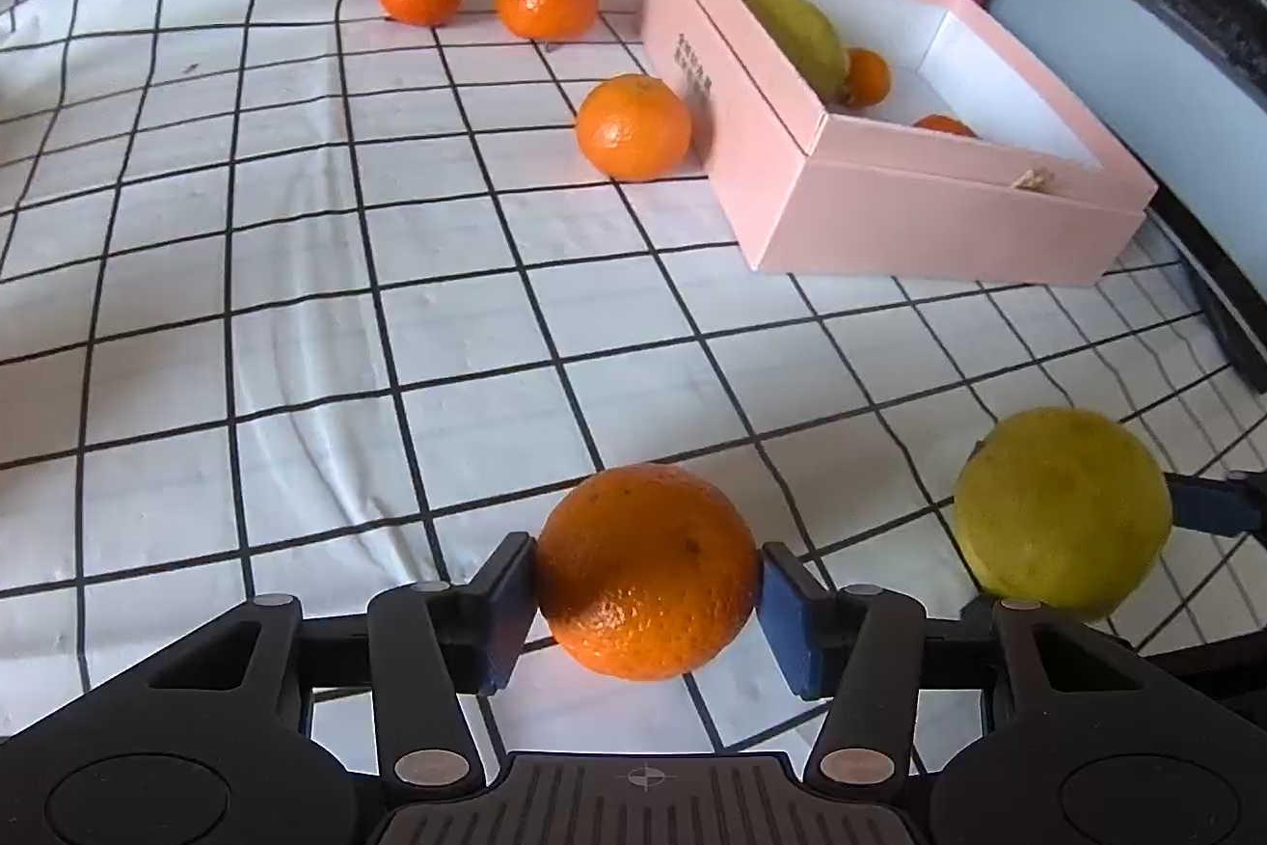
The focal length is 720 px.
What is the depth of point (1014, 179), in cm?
24.1
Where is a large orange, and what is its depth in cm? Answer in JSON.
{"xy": [643, 558], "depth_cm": 12.8}
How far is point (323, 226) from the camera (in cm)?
22.3
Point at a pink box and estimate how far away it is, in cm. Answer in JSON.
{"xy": [821, 189], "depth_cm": 22.6}
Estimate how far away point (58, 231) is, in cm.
19.4
